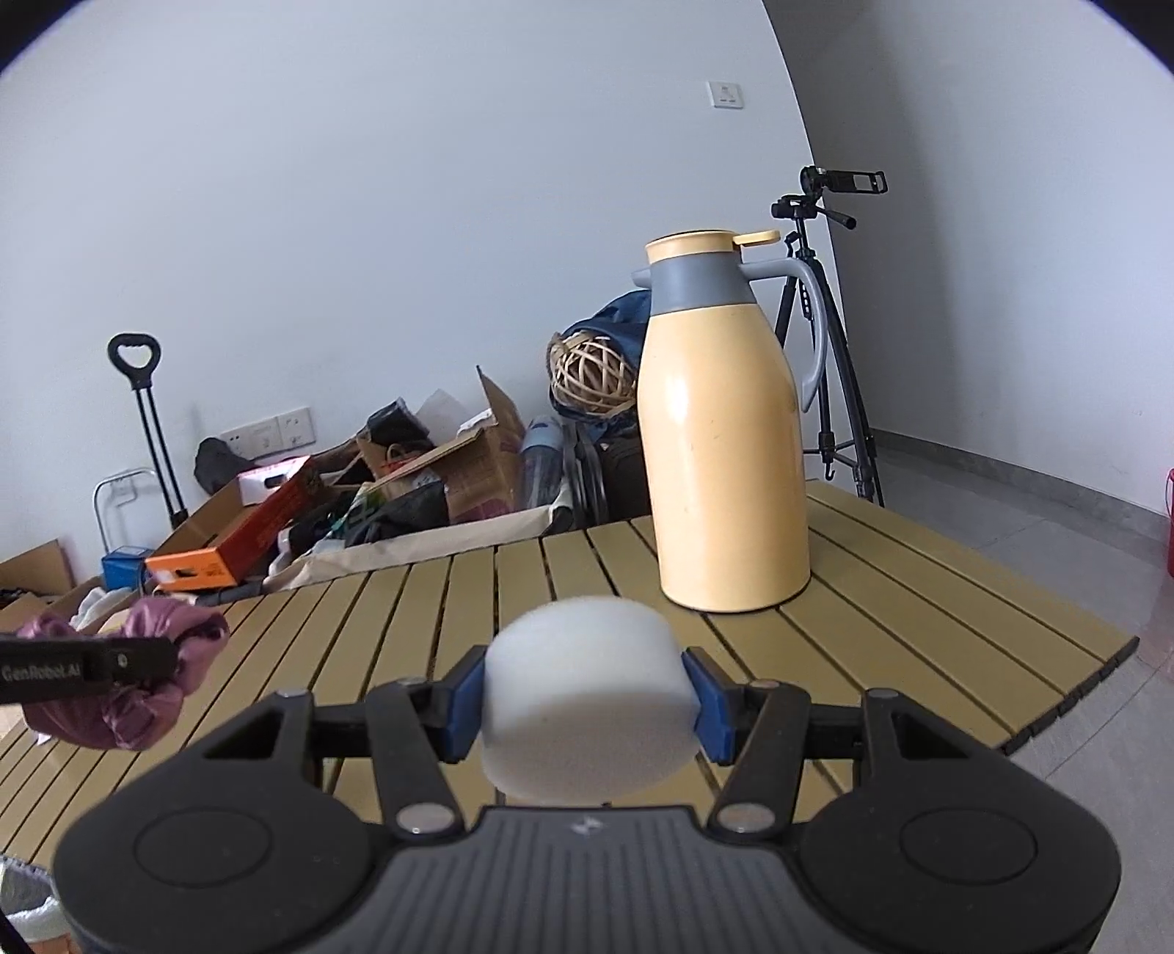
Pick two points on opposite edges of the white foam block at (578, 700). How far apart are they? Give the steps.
Real size ≈ 4.7 cm
Opposite edges: (484, 700), (697, 700)
Size in the image = 697 - 484 = 213 px
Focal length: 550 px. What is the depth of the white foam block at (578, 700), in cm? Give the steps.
Distance from the camera = focal length × real size / size in the image = 550 × 4.7 / 213 = 12.1 cm
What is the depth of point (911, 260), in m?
1.998
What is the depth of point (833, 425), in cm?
119.4
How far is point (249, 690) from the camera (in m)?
0.446
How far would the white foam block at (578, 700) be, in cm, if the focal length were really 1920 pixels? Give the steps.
Distance from the camera = focal length × real size / size in the image = 1920 × 4.7 / 213 = 42.4 cm
